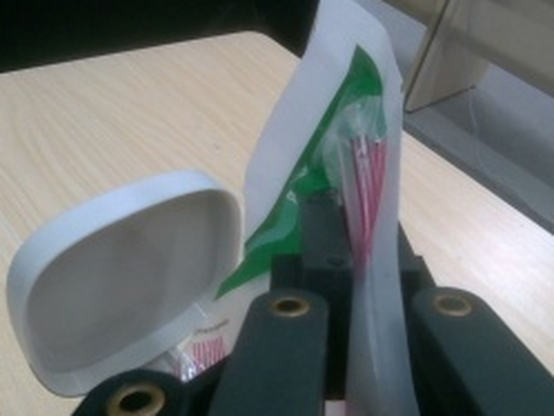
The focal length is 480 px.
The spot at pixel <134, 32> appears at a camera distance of 105 cm.
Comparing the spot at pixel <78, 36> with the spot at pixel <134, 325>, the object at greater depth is the spot at pixel <78, 36>.
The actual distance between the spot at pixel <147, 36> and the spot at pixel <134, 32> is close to 4 cm.
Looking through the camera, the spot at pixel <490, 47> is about 155 cm away.
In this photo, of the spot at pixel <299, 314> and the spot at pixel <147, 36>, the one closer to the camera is the spot at pixel <299, 314>.
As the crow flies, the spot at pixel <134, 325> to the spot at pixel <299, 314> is 12 cm.
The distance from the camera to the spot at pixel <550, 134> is 203 cm.
